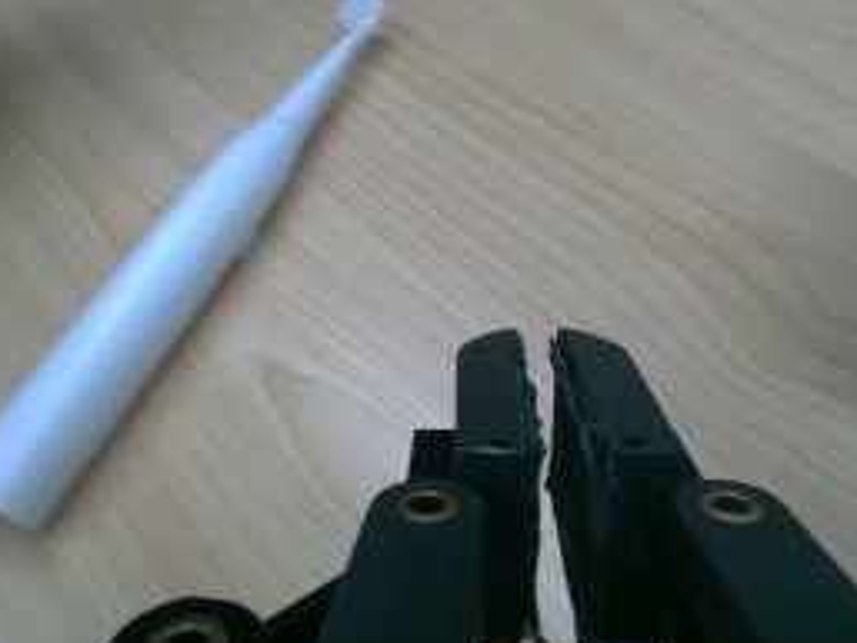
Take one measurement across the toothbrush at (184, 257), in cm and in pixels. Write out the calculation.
Actual size ≈ 2.4 cm
Edges: (150, 231), (216, 282)
Size in pixels = √((216 - 150)² + (282 - 231)²) = 83 px
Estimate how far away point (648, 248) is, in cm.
22.1
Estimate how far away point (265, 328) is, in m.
0.217
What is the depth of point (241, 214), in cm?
22.5
